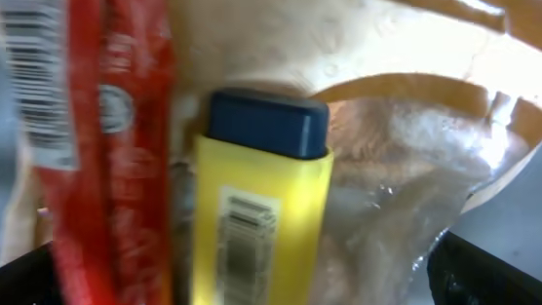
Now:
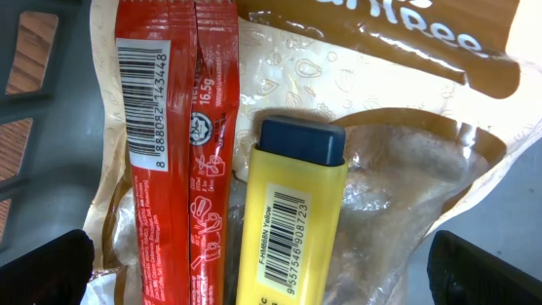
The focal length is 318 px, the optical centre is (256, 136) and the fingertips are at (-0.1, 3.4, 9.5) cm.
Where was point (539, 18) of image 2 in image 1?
out of view
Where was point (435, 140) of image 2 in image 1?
[454, 118]
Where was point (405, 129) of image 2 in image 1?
[411, 103]
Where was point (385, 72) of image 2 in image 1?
[385, 19]
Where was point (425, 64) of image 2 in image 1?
[445, 4]
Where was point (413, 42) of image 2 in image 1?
out of view
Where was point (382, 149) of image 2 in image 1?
[379, 131]
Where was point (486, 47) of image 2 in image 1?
out of view
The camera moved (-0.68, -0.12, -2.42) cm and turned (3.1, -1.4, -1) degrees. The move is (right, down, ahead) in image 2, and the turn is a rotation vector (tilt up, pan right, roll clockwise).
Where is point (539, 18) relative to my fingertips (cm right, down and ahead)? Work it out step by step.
In image 1: out of view, so can't triangulate
Depth by eye ~ 8.7 cm
Right of the camera ~ 7.9 cm
Down from the camera ~ -3.3 cm
From the fingertips = (right, down, depth) - fingertips = (7.9, -3.3, 8.7) - (-0.1, 3.4, 9.5) = (8.0, -6.7, -0.8) cm
Is that point where the fingertips would close? no
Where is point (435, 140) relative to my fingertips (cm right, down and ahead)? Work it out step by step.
In image 1: (454, 118)
Lens distortion: small
With the camera's turn undone = (454, 118) rotated by (-3.1, 1.4, 1) degrees = (465, 139)
Parallax in x = 465 - 435 = 30 px
Pixels from centre = 465 - 256 = 209 px
Depth = (focal length * move right - pixels from centre * move ahead) / parallax = (318 * (-0.68) - 209 * (-2.42)) / 30 = (-216.24 - (-505.78)) / 30 = 289.54 / 30 = 9.7 cm
Right of the camera = (x - centre x) * depth / focal length = (435 - 256) * 9.7 / 318 = 5.5 cm
Down from the camera = (y - centre y) * depth / focal length = (140 - 136) * 9.7 / 318 = 0.1 cm
From the fingertips = (right, down, depth) - fingertips = (5.5, 0.1, 9.7) - (-0.1, 3.4, 9.5) = (5.6, -3.3, 0.2) cm
Is that point where the fingertips would close? no
